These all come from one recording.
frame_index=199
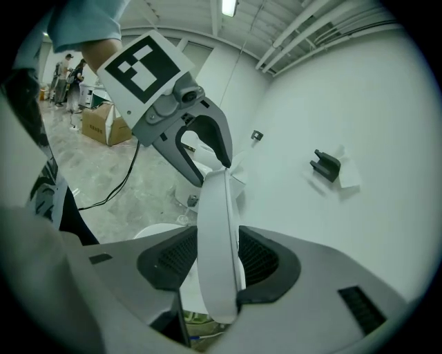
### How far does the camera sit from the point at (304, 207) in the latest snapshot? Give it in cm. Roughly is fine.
50 cm

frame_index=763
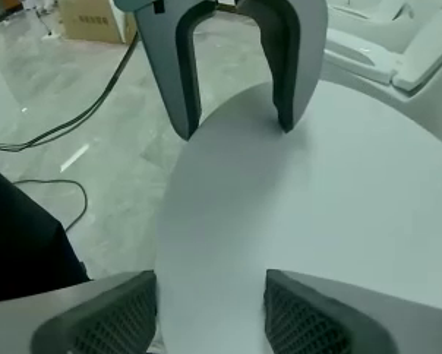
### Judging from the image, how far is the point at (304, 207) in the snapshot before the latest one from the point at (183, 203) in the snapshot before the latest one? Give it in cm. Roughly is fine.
108 cm

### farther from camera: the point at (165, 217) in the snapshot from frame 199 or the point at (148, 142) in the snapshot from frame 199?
the point at (165, 217) in the snapshot from frame 199

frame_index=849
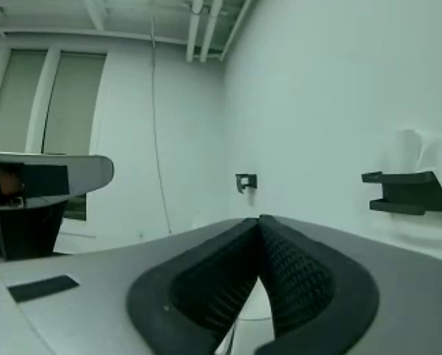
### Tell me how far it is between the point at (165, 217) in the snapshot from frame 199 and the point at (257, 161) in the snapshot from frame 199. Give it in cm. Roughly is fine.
117 cm

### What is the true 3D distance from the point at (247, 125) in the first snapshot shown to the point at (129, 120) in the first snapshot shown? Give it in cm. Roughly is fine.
243 cm

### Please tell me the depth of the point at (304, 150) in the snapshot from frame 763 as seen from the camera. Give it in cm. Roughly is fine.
14 cm

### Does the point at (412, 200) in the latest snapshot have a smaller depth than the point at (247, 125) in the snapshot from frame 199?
yep

